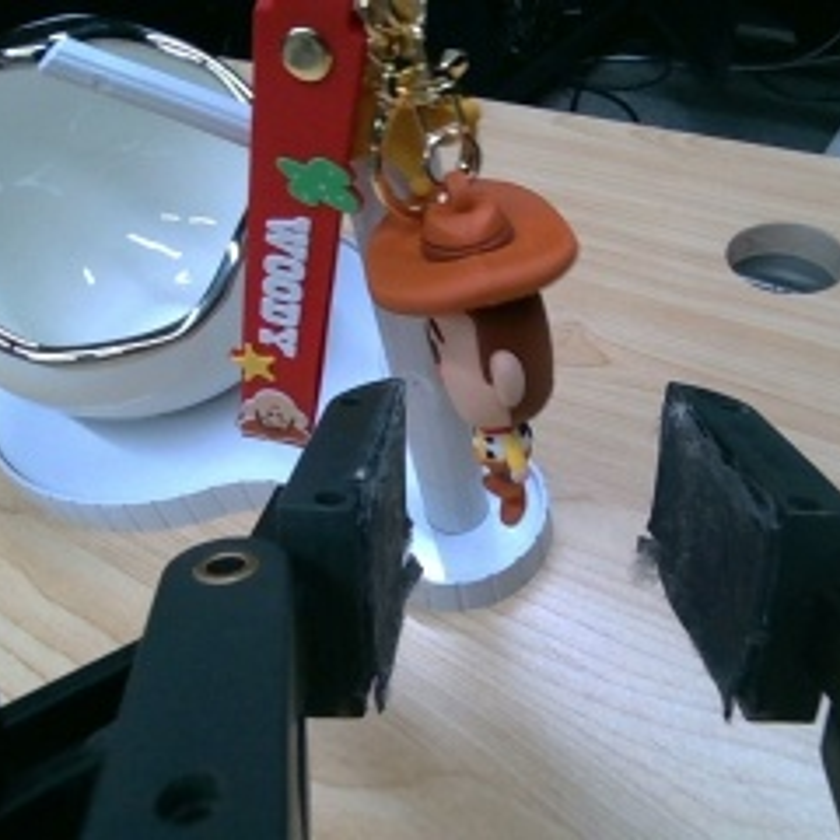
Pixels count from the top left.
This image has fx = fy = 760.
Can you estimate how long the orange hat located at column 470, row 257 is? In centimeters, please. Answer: 3.6 centimeters.
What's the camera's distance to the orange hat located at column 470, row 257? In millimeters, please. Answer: 123 millimeters.
